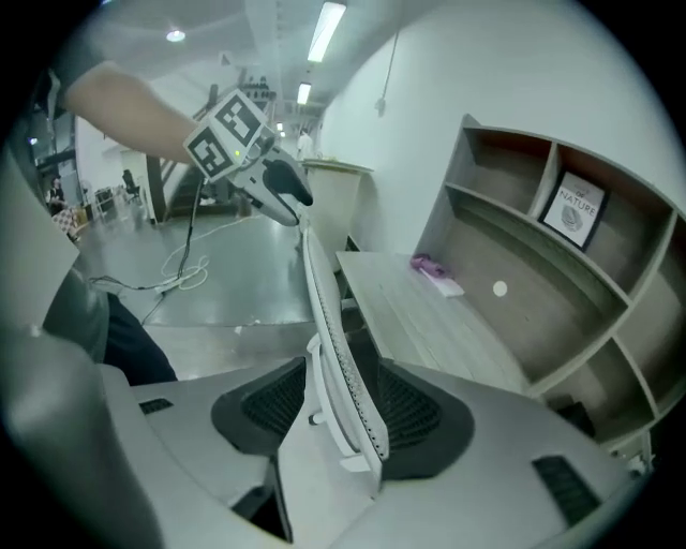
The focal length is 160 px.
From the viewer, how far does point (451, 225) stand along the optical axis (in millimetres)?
580

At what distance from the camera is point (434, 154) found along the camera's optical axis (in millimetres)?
609

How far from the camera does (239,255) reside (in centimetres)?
120.4

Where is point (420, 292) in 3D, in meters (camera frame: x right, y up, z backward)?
(0.258, -0.052, -0.501)

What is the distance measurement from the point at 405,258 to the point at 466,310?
31.8 centimetres

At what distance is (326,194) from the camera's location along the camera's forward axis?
918 mm

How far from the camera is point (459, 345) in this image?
0.35 meters

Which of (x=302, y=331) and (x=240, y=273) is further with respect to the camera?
(x=240, y=273)

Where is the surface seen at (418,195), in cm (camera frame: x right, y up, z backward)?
(40.4, 43.3, -75.9)

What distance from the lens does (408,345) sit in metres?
0.33

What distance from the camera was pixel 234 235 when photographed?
1.46 metres

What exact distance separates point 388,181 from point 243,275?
1206 millimetres

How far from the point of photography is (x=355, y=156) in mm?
1480

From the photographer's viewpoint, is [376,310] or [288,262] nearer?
[376,310]

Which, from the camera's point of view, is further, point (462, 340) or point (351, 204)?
point (351, 204)

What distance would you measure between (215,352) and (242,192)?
0.99m

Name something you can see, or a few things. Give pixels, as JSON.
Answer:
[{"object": "card", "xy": [580, 209]}]

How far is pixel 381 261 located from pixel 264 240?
50.72 inches
